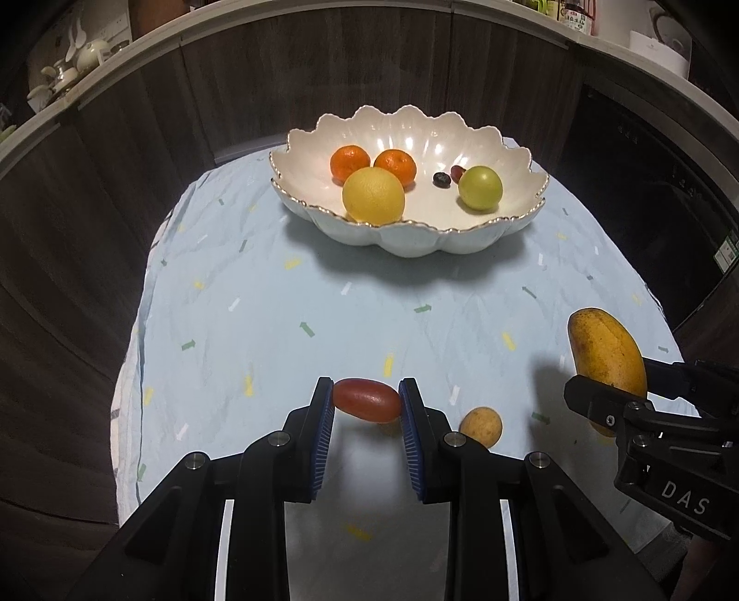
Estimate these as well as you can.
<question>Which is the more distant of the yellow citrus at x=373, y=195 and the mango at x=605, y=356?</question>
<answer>My answer is the yellow citrus.</answer>
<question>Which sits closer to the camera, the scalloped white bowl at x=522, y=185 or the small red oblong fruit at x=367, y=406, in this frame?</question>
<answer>The small red oblong fruit is closest.</answer>
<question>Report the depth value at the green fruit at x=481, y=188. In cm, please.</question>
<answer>The depth is 24.3 centimeters.</answer>
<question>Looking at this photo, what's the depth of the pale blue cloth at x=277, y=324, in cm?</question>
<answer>Close to 20.8 centimeters.</answer>
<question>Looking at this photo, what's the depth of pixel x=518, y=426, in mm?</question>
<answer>Its depth is about 158 millimeters.</answer>
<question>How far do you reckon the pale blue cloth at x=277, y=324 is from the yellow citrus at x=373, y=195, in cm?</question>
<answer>I'd say 12.8 centimeters.</answer>
